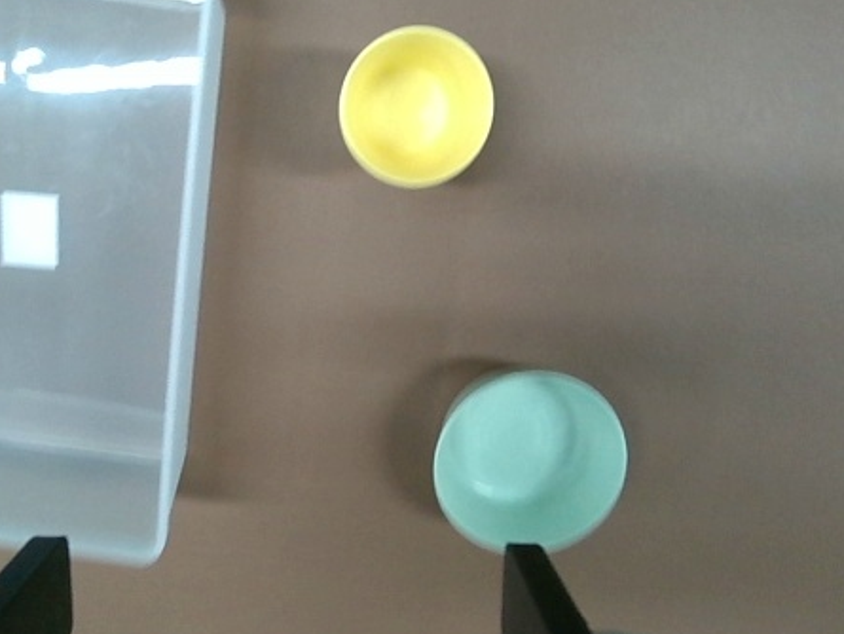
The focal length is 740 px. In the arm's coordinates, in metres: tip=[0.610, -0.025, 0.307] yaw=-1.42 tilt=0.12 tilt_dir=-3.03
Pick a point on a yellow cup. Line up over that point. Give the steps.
Yellow cup: pixel (418, 88)
Going straight down, the gripper lands at: (320, 303)
Gap right in the picture ≈ 0.063 m
Gap up in the picture ≈ 0.132 m
Picture right, in the arm's axes = (cos(yaw), sin(yaw)) = (cos(-1.42), sin(-1.42)) = (0.150, -0.989)
Picture up, in the arm's axes = (-sin(yaw), cos(yaw)) = (0.989, 0.150)
Move = gap right × picture right + gap up × picture up = 0.063 × (0.150, -0.989) + 0.132 × (0.989, 0.150) = (0.140, -0.043) m
New position = tip + move = (0.610, -0.025) + (0.140, -0.043) = (0.750, -0.068) m
Distance to move = √(0.140² + (-0.043)²) = 0.146 m
Lined up already (within 0.02 m)? 0.146 ≥ 0.02, so no
